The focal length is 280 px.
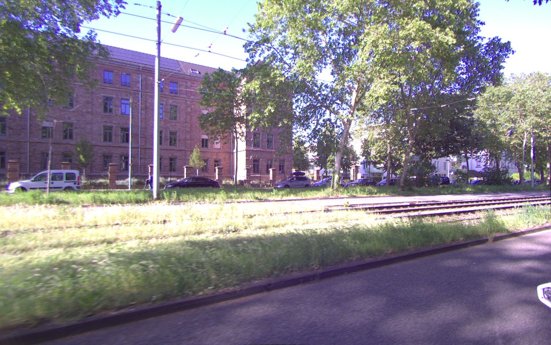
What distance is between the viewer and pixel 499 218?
816 cm

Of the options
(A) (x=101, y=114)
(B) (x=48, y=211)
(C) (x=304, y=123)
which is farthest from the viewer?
(A) (x=101, y=114)

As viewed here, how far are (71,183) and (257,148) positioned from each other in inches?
1041

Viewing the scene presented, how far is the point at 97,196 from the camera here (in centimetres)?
1549

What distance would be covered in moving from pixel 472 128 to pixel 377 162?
18.5 meters

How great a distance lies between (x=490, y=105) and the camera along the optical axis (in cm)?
4907

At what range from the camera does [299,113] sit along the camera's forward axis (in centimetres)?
2579

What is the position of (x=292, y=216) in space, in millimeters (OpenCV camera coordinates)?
(471, 1257, 8821)

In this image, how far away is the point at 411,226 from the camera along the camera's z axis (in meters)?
6.19

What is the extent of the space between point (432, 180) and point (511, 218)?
30537mm

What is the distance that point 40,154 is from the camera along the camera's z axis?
1370 inches

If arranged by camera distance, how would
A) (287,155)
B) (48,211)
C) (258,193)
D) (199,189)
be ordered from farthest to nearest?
(287,155), (258,193), (199,189), (48,211)

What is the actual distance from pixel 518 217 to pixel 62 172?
25.4 metres

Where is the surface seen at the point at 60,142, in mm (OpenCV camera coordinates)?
(-27323, -3902, 35617)

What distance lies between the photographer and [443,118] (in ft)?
122

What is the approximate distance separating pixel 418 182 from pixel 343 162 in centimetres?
3360

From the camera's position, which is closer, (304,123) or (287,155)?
(304,123)

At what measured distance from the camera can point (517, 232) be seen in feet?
24.5

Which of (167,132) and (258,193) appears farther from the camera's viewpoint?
(167,132)

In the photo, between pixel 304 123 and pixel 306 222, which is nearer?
pixel 306 222

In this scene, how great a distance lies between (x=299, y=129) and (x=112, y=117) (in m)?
27.2

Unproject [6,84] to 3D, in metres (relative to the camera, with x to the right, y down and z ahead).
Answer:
(-20.63, -6.58, 21.50)

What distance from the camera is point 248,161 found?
42.8 m
